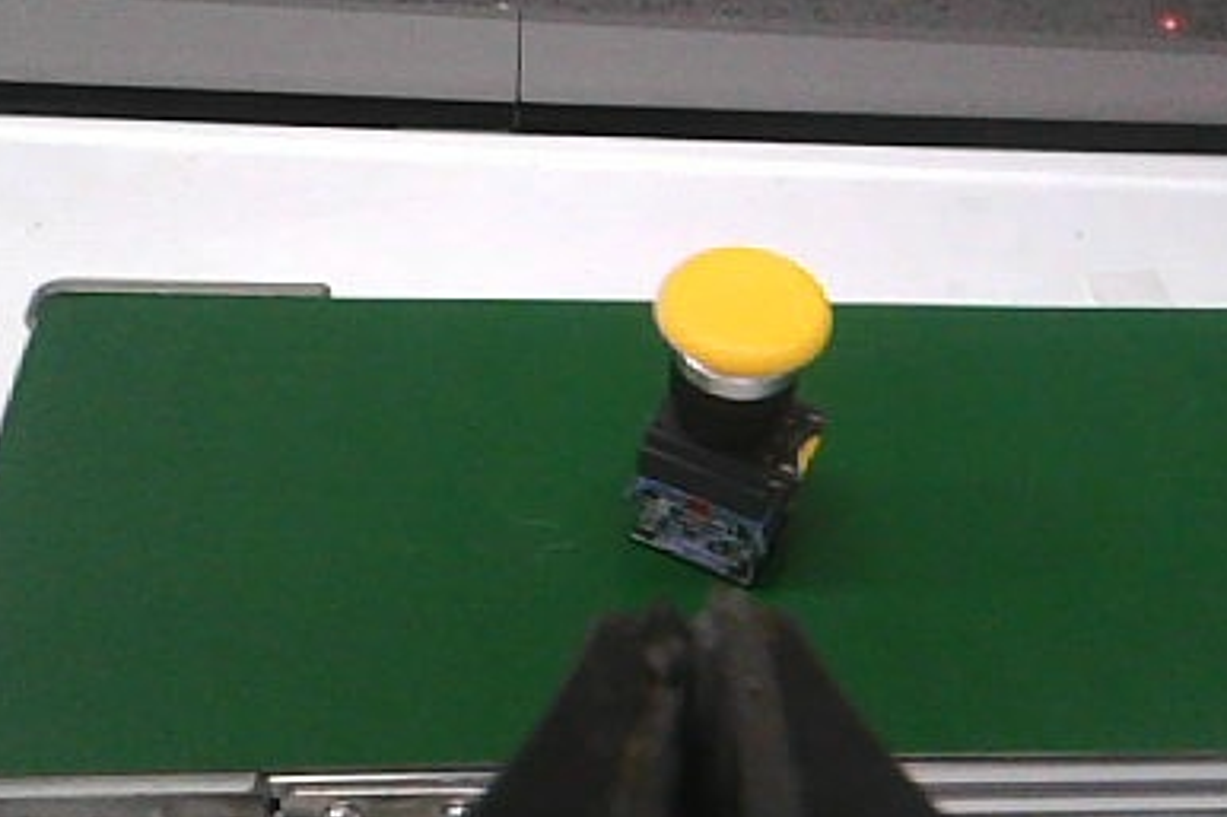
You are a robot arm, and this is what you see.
(1) how far apart the green conveyor belt near (287,535) and the yellow button near (745,313)
Give it in mm.
Solution: 127mm
(2) how wide the yellow button is (mm)?
Solution: 38mm
